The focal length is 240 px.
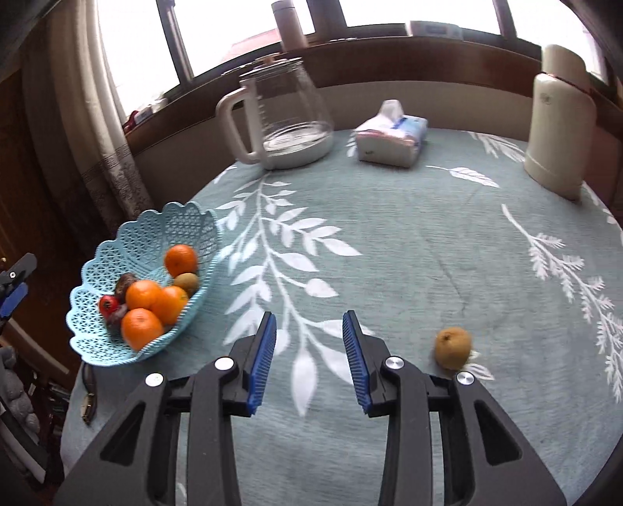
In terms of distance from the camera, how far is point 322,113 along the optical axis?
370 millimetres

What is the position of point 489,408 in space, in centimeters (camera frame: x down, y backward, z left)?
(4.7, -4.7, -5.6)

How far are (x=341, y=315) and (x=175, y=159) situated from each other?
85.6cm

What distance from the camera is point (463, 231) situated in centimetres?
20.7

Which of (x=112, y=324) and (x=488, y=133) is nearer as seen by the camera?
(x=112, y=324)

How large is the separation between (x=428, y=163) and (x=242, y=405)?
0.371 metres

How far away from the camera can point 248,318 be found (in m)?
0.199

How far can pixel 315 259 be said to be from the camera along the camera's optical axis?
230 millimetres

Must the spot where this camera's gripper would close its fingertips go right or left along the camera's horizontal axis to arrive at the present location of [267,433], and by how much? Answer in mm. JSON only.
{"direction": "left", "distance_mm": 29}

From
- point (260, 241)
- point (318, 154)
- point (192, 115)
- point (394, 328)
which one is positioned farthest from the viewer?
point (192, 115)

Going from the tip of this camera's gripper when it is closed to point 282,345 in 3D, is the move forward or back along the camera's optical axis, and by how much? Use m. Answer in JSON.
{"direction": "forward", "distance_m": 0.046}

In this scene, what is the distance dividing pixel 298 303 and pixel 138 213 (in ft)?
2.985

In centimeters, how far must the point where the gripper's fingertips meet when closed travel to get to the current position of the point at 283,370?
5.9

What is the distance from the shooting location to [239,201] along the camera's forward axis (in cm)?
33.6

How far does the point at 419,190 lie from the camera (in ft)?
0.863

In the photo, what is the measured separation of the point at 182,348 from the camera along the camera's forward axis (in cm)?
18.8

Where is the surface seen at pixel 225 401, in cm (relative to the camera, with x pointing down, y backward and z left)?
(4.6, -6.2, 2.7)

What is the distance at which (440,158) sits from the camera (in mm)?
318

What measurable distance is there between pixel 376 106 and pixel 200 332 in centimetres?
57.4

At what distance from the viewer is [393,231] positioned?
0.756ft

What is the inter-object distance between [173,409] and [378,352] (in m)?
0.080

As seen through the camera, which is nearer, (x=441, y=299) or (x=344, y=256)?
(x=441, y=299)

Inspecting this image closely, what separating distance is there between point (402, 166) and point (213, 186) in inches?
12.57

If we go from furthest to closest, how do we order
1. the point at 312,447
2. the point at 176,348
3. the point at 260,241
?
1. the point at 260,241
2. the point at 176,348
3. the point at 312,447

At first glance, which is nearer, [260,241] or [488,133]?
[260,241]

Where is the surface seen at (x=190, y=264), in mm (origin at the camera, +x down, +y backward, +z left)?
(8, -232, 126)

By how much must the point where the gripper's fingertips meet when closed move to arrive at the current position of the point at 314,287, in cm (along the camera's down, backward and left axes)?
(-1.1, -7.8, -0.3)
